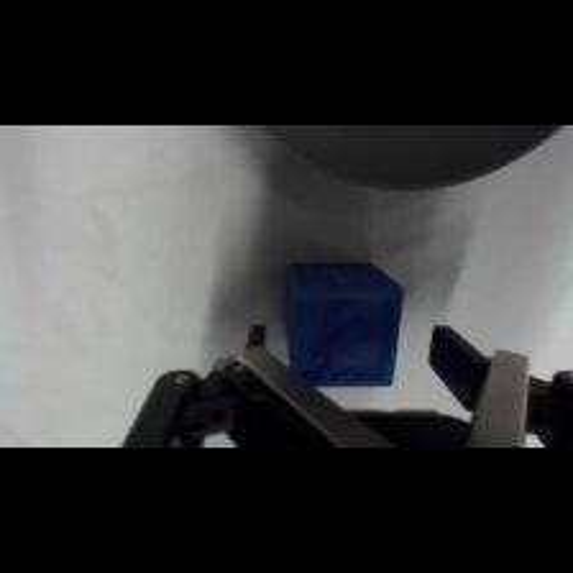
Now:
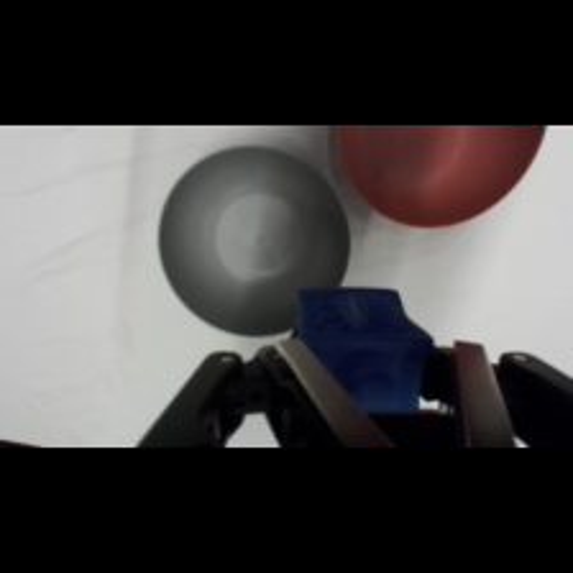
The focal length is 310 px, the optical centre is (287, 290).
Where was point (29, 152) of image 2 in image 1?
out of view
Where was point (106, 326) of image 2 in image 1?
[56, 220]
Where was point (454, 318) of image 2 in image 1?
out of view
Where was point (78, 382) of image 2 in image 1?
[10, 337]
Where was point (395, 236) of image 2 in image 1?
out of view
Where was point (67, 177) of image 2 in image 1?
out of view
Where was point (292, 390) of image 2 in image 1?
on the gripper
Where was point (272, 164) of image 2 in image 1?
out of view
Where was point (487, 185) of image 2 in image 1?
out of view
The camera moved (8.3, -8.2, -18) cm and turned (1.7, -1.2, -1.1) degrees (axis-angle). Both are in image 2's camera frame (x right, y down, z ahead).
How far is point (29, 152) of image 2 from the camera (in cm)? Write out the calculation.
Match in image 1: out of view, so can't triangulate
Depth by eye ≈ 31.7 cm
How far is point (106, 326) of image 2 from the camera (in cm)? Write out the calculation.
Match in image 1: (56, 220)
Lens distortion: small
With the camera's turn undone = (56, 220) rotated by (-1.7, 1.2, 1.1) degrees = (69, 226)
Parallax in y = 226 - 326 = -100 px
Pixels from centre = 226 - 290 = -64 px
Depth = (focal length · move down - pixels from centre · move ahead) / parallax = (310 · (-8.2) - (-64) · (-18)) / (-100) = (-2542 - 1152) / (-100) = -3694 / (-100) = 36.9 cm
